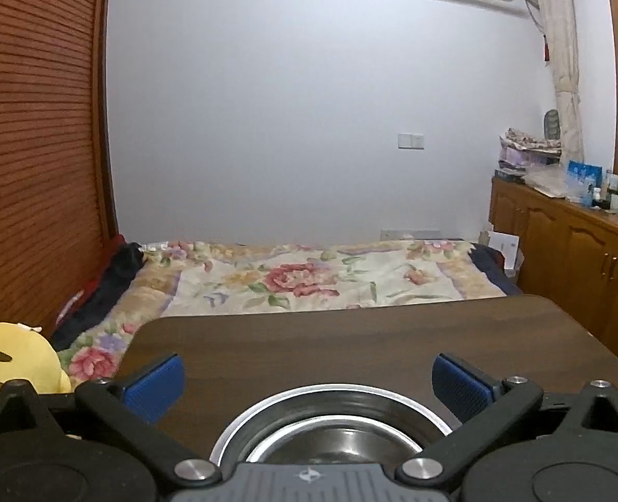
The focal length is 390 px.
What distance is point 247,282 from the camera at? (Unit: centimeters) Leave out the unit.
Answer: 125.5
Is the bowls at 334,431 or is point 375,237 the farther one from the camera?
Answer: point 375,237
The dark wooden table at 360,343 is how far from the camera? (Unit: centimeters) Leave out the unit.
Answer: 47.1
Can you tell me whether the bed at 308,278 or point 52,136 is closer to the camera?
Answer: point 52,136
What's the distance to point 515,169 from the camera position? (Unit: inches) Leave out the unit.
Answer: 77.2
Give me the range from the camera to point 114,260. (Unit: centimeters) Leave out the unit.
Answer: 118.2
